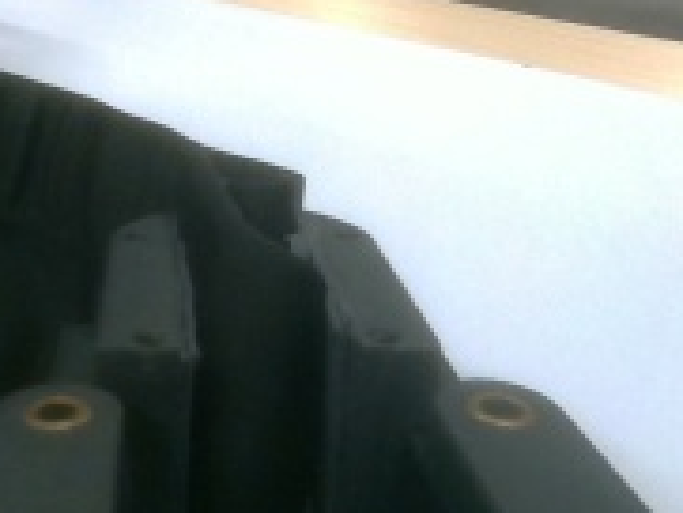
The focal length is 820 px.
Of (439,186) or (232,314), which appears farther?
(439,186)

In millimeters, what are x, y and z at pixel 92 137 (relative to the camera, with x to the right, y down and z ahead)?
(-37, -18, 118)

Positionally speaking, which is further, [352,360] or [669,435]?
[669,435]

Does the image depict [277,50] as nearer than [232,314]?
No

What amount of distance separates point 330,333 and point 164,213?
40 millimetres

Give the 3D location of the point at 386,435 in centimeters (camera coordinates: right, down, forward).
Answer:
(0.4, 1.6, 7.9)

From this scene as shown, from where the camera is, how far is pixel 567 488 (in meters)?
0.064

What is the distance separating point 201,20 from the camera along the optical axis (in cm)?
44.6

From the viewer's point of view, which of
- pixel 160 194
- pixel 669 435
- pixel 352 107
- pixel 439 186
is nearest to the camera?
pixel 160 194

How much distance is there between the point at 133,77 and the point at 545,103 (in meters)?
0.190

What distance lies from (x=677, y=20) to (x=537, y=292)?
187.0 cm

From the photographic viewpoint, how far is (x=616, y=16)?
6.469 feet

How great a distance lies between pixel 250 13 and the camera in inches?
17.83

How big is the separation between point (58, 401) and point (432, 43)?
0.422 m

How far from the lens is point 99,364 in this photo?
7.3 cm

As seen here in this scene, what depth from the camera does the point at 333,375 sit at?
0.079 metres

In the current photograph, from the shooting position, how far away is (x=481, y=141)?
34.5 cm

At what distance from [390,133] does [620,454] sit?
0.165 meters

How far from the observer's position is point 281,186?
0.451 ft

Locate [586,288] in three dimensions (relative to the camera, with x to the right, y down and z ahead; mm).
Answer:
(74, 10, 279)

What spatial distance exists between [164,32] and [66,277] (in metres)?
0.346

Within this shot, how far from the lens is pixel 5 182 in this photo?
0.115 m

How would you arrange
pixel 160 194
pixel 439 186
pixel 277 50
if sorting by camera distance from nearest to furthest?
pixel 160 194 < pixel 439 186 < pixel 277 50
